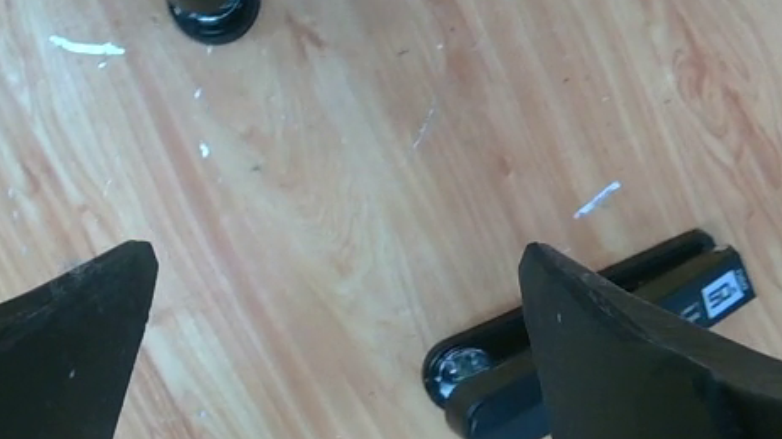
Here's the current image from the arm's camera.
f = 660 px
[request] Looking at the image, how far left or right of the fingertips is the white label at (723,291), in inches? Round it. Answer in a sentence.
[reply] Seen from the wrist camera, the white label at (723,291) is offset from the fingertips by 6 inches right.
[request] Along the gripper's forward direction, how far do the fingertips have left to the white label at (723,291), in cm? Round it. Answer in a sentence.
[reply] Along the gripper's pointing direction, the white label at (723,291) lies ahead of the fingertips by 6 centimetres.
